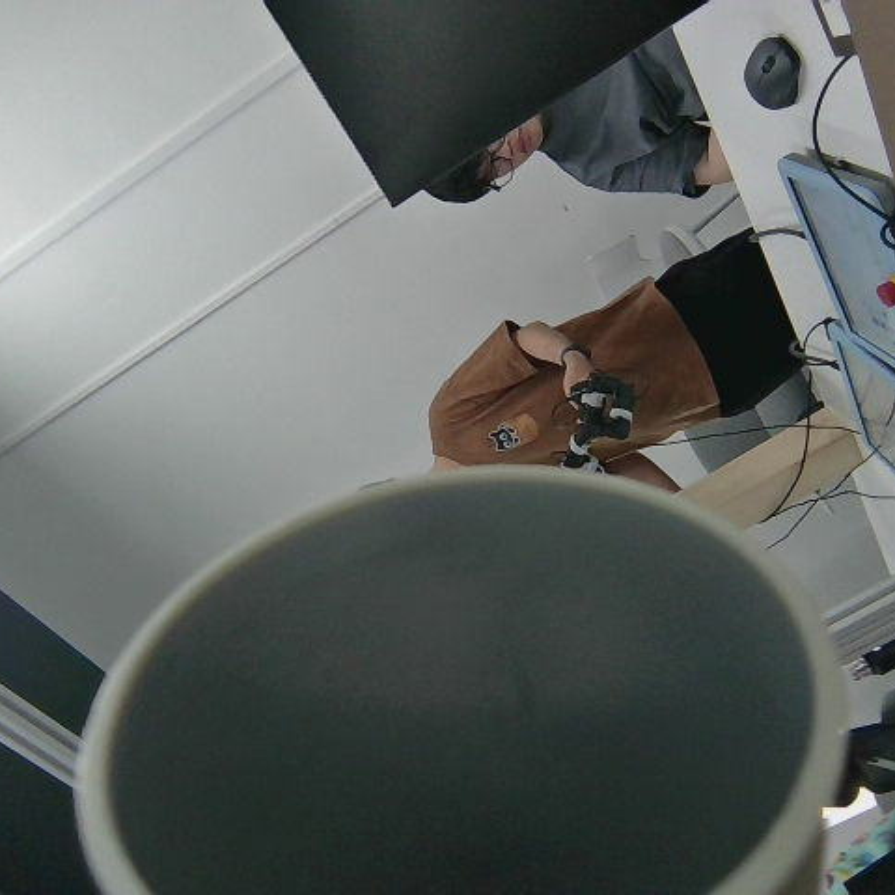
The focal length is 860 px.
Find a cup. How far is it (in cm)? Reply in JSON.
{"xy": [470, 692], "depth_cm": 14.4}
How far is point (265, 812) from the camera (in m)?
0.132
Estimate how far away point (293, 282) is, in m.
2.649
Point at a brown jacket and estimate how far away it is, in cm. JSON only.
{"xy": [659, 358], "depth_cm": 194.6}
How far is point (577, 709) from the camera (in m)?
0.141
